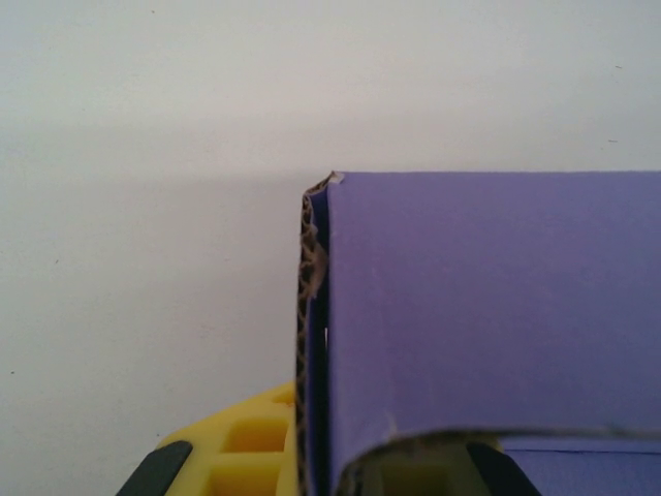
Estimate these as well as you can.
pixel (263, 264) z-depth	213 mm.
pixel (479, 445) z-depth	62 mm.
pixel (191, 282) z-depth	202 mm.
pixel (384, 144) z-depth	266 mm.
